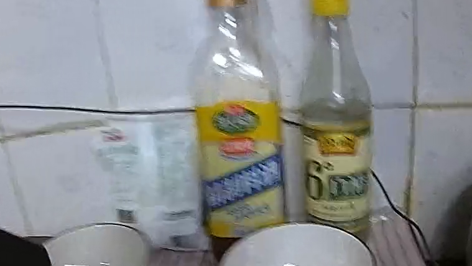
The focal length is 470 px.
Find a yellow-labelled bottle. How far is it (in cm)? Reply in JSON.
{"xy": [236, 83], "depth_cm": 38.4}
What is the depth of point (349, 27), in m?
0.367
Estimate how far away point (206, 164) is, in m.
0.417
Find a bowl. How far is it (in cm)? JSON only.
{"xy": [274, 263], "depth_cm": 39.4}
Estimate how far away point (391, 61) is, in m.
0.413
